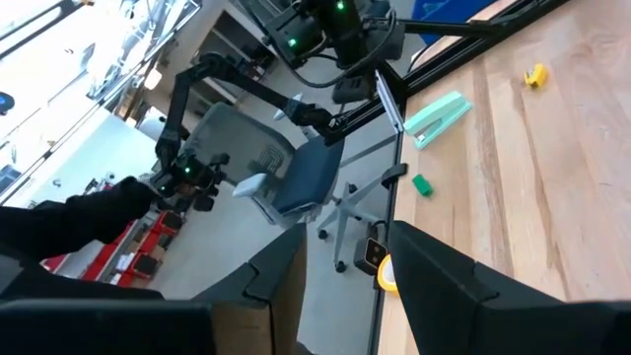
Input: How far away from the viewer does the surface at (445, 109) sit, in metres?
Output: 0.572 metres
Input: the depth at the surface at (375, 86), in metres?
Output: 0.525 metres
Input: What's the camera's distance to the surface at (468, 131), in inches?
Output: 21.3 inches
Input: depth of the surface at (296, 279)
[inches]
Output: 3.2 inches
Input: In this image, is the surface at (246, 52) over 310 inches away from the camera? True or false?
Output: False
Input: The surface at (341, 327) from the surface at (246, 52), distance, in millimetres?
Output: 5128 millimetres
